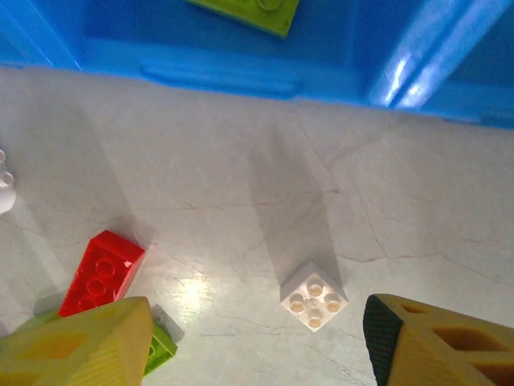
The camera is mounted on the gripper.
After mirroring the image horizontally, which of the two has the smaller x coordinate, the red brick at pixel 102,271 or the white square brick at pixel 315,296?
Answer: the white square brick
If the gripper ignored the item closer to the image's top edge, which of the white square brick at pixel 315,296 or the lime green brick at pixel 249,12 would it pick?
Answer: the white square brick
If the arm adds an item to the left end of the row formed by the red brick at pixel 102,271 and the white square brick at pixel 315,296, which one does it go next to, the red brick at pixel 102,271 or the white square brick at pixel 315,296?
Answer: the red brick
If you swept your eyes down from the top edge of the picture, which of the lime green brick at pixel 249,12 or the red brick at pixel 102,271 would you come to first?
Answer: the lime green brick
